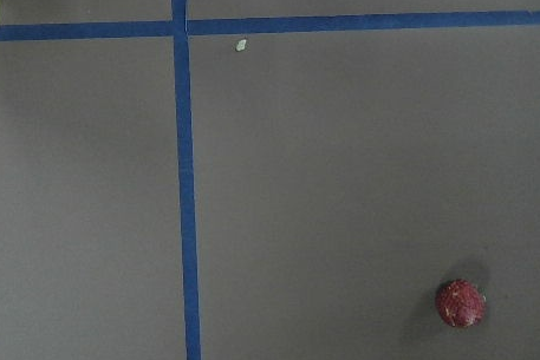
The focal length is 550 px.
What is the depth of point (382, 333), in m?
0.38
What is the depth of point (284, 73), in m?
0.36
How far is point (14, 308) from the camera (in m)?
0.36
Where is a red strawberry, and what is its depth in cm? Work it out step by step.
Location: (461, 303)
Endpoints: (451, 281), (469, 325)
Span in the image = √((469 - 451)² + (325 - 281)²) = 48 px
Real span ≈ 2.9 cm
Depth = focal length · real span / span in the image = 550 · 2.9 / 48 = 33.2 cm
